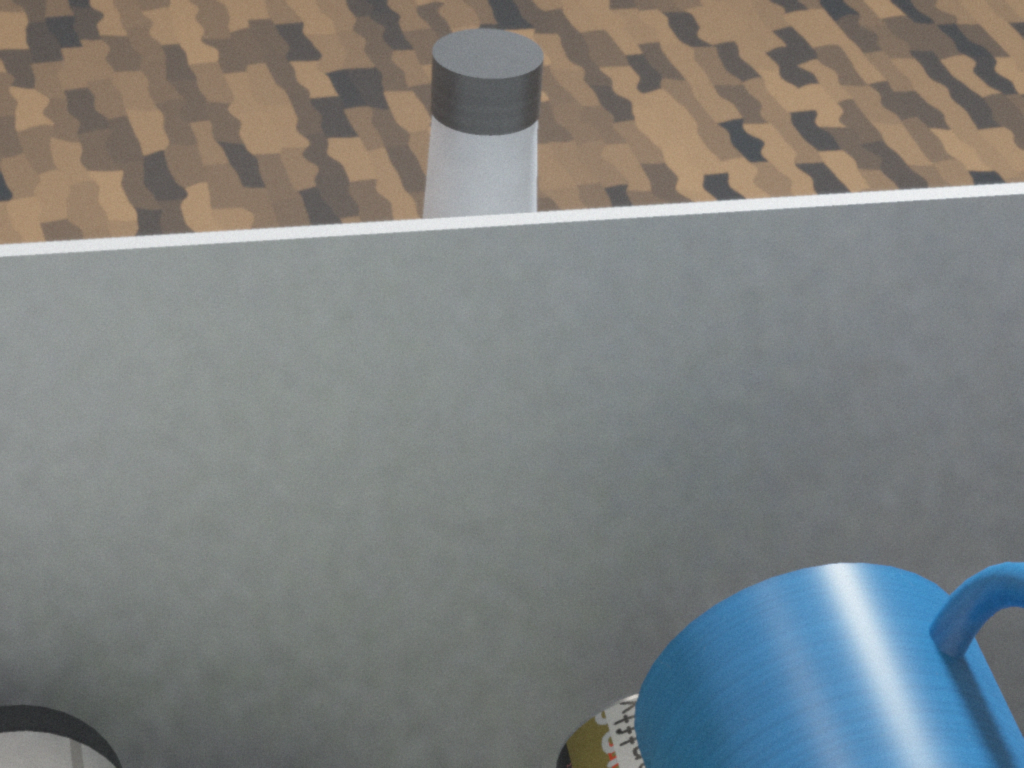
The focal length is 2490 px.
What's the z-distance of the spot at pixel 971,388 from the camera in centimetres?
About 67.5 centimeters.
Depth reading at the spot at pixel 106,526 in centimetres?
About 64.1 centimeters.
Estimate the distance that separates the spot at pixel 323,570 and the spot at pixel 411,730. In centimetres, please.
About 6.5 centimeters.
